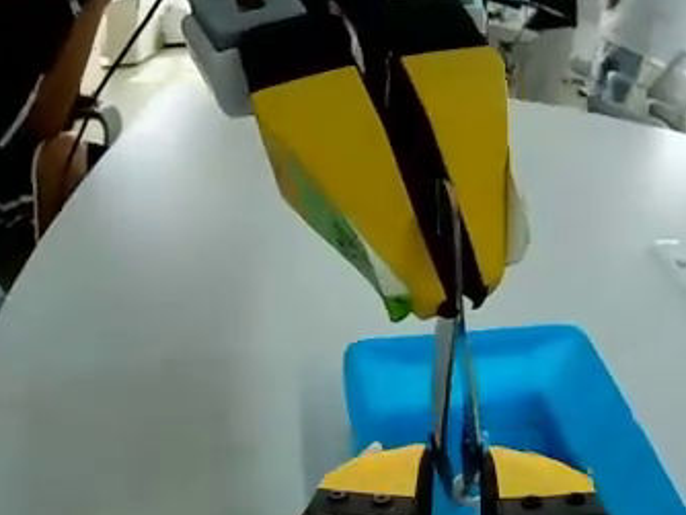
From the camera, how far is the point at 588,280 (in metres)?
0.312

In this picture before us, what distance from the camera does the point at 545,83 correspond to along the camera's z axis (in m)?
2.012

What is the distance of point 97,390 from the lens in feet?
0.716

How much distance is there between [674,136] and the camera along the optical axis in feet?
2.367

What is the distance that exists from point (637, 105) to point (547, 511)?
2457 millimetres

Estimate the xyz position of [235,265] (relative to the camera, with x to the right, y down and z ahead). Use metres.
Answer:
(-0.079, 0.006, 0.311)

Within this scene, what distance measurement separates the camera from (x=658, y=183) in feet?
1.595

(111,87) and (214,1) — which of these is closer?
(214,1)

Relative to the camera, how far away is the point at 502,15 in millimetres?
1882

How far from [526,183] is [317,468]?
377 millimetres

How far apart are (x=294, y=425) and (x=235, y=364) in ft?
0.174

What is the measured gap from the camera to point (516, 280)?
30.9 centimetres

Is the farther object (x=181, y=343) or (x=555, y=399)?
(x=181, y=343)

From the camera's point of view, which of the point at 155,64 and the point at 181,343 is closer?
the point at 181,343

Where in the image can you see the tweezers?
(448,366)

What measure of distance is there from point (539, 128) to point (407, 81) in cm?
61.8

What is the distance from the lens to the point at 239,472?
7.44 inches

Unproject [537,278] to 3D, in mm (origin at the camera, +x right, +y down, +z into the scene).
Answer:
(148, 16, 311)
